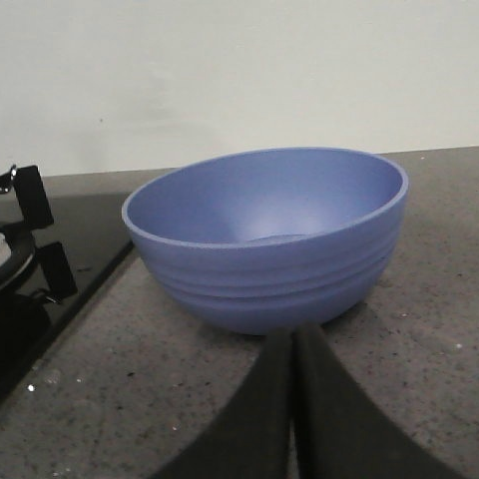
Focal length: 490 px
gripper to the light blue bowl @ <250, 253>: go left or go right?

left

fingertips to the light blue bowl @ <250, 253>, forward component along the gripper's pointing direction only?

83 millimeters

